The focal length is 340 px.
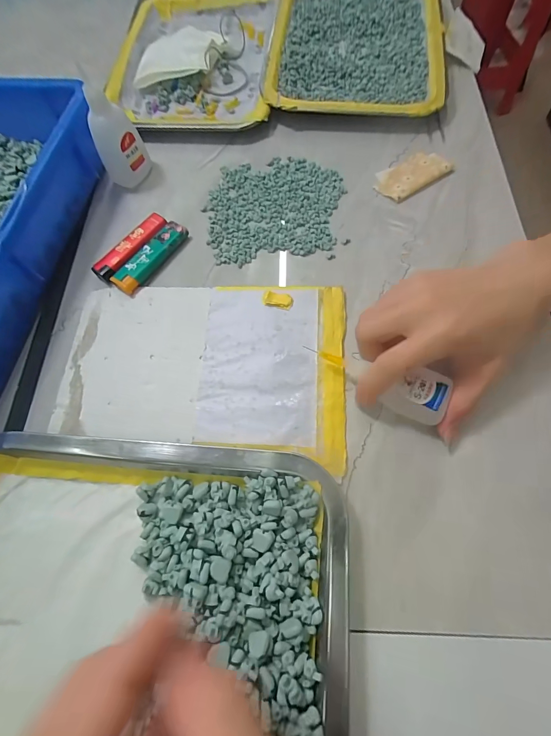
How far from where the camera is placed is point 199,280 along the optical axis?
0.981ft

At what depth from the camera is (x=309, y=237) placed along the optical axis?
0.308 m

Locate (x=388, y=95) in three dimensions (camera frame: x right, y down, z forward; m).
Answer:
(0.121, -0.291, 0.365)

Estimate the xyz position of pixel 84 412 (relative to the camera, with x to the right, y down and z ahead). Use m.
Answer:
(-0.144, 0.033, 0.259)

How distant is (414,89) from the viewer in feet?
1.198

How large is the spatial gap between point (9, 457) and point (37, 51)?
580mm

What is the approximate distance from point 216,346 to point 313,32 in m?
0.442

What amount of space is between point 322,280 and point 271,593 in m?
0.228

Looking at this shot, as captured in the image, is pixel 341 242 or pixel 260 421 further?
pixel 341 242

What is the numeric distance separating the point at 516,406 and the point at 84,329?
1.118ft

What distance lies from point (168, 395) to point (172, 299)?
0.087m

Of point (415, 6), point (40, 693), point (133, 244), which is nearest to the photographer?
point (40, 693)

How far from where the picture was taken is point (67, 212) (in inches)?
12.38

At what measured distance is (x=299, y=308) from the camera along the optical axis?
27.7cm

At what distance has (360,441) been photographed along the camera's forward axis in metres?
0.241

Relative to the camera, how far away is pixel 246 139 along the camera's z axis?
364mm

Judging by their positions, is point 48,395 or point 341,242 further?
point 341,242

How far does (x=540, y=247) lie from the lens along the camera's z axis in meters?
0.238

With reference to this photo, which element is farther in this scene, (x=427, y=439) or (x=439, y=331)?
(x=427, y=439)

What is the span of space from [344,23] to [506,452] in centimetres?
54.6

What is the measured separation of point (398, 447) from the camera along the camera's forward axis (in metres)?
0.237

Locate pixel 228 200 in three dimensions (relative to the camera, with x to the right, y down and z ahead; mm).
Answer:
(-45, -161, 330)

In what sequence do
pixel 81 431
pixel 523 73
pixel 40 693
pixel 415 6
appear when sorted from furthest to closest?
pixel 523 73 > pixel 415 6 > pixel 81 431 > pixel 40 693
